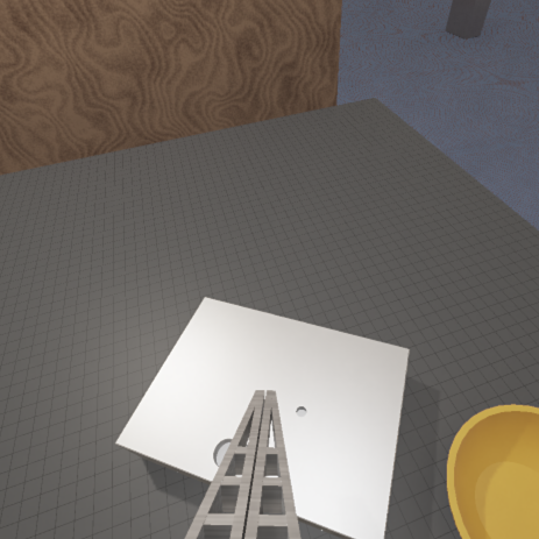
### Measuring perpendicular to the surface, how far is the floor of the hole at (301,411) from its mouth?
approximately 0.5 cm

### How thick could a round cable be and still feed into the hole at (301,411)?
approximately 0.5 cm

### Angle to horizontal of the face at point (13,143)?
approximately 90 degrees

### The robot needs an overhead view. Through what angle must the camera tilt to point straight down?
approximately 42 degrees

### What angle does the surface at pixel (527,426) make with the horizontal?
approximately 64 degrees

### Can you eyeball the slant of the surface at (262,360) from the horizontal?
approximately 0 degrees

